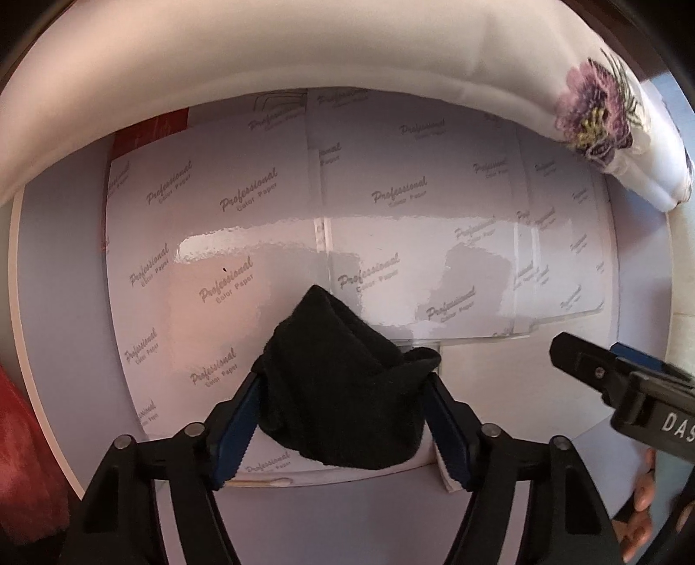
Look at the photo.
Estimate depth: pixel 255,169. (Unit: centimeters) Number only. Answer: 11.9
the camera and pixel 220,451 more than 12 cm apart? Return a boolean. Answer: false
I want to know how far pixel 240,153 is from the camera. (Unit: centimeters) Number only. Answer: 11.6
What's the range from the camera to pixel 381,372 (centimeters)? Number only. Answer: 11.1
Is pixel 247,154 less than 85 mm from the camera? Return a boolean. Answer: false
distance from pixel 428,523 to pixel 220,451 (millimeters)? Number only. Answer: 135
